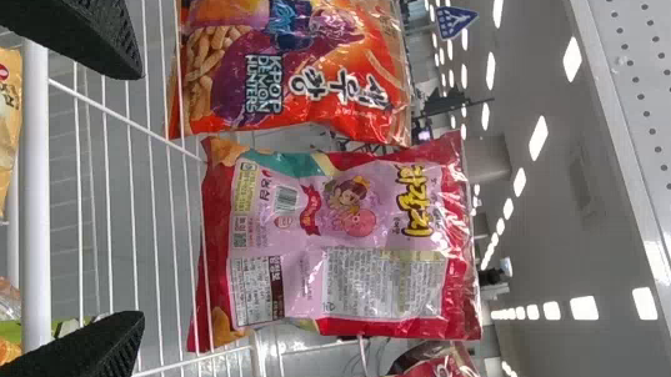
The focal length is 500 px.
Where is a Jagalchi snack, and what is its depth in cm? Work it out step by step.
Position in the image: (342, 240)
Edge pixels: (204, 244), (470, 234)
Apparent size = sqrt((470 - 204)**2 + (244 - 234)**2) = 266 px
Actual size ~ 21.9 cm
Distance from the camera = focal length * actual size / apparent size = 500 * 21.9 / 266 = 41.2 cm
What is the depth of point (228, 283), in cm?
38.3
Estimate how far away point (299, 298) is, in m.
0.387
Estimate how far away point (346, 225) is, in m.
0.387
